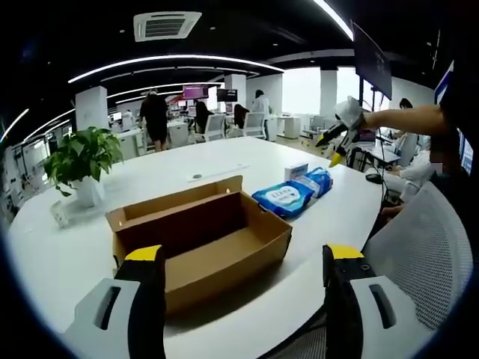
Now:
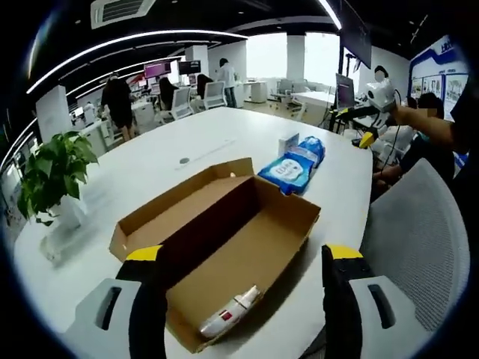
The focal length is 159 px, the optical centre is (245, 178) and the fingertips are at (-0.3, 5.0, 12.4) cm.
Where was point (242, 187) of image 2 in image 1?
[227, 199]
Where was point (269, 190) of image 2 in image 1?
[251, 206]
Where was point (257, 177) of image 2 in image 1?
[244, 193]
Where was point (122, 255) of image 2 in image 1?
[115, 227]
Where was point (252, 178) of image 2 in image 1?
[238, 193]
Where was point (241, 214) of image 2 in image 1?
[226, 224]
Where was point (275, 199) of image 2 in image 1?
[254, 214]
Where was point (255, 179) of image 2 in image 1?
[241, 195]
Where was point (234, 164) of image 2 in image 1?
[230, 181]
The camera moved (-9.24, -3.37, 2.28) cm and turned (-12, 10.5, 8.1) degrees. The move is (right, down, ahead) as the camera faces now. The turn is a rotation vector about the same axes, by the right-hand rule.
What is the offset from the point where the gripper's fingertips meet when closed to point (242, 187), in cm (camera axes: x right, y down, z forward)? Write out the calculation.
Match in image 1: (227, 199)
Lens distortion: small
With the camera's turn undone = (227, 199) rotated by (12, -10.5, -8.1) degrees = (198, 170)
Parallax in x = 198 − 242 = -44 px
Pixels from centre = 198 − 245 = -47 px
Depth = (focal length × move right − pixels from centre × move ahead) / parallax = (159 × (-9.24) − (-47) × 2.28) / (-44) = (-1469.16 − (-107.16)) / (-44) = -1362 / (-44) = 31.0 cm
Right of the camera = (x − centre x) × depth / focal length = (242 − 245) × 31.0 / 159 = -0.6 cm
Down from the camera = (y − centre y) × depth / focal length = (187 − 178) × 31.0 / 159 = 1.8 cm
From the fingertips = (right, down, depth) − fingertips = (-0.6, 1.8, 31.0) − (-0.3, 5.0, 12.4) = (-0.3, -3.2, 18.6) cm
Would the fingertips close on that exact spot? no
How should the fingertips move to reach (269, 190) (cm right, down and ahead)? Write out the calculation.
Match in image 1: (251, 206)
Lens distortion: small
With the camera's turn undone = (251, 206) rotated by (12, -10.5, -8.1) degrees = (223, 173)
Parallax in x = 223 − 269 = -46 px
Pixels from centre = 223 − 245 = -22 px
Depth = (focal length × move right − pixels from centre × move ahead) / parallax = (159 × (-9.24) − (-22) × 2.28) / (-46) = (-1469.16 − (-50.16)) / (-46) = -1419 / (-46) = 30.8 cm
Right of the camera = (x − centre x) × depth / focal length = (269 − 245) × 30.8 / 159 = 4.6 cm
Down from the camera = (y − centre y) × depth / focal length = (190 − 178) × 30.8 / 159 = 2.3 cm
From the fingertips = (right, down, depth) − fingertips = (4.6, 2.3, 30.8) − (-0.3, 5.0, 12.4) = (4.9, -2.7, 18.4) cm
Would the fingertips close on that exact spot? no
